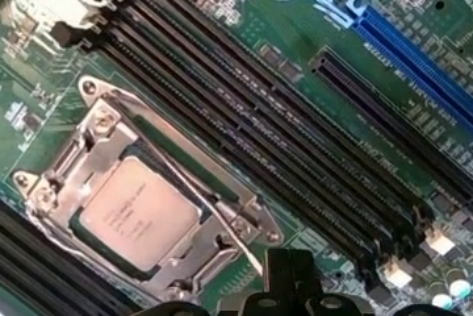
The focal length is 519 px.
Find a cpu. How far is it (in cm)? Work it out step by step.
Position in the image: (133, 217)
Edges: (98, 189), (174, 248)
Apparent span = sqrt((174 - 98)^2 + (248 - 189)^2) = 96 px
Real span: about 3.9 cm
Depth = focal length * real span / apparent span = 519 * 3.9 / 96 = 21.1 cm
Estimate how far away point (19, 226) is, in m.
0.227
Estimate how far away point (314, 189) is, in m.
0.198
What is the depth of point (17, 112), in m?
0.213
